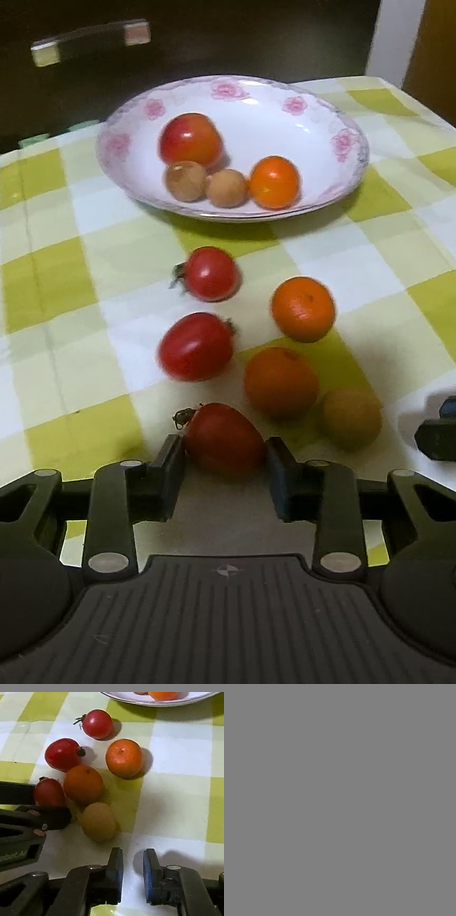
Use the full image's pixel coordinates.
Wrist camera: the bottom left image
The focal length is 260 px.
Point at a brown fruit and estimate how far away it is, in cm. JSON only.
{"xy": [99, 821], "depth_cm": 19.2}
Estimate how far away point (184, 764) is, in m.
0.220
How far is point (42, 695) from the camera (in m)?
0.300
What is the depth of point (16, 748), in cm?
26.4
